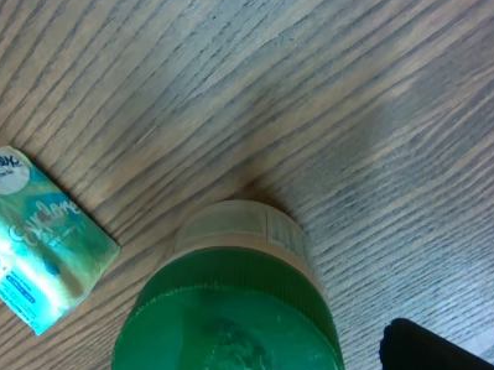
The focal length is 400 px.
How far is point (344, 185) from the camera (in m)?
0.17
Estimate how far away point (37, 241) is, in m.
0.16
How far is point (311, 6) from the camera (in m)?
0.16
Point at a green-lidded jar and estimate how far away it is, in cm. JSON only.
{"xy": [228, 347], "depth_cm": 10.4}
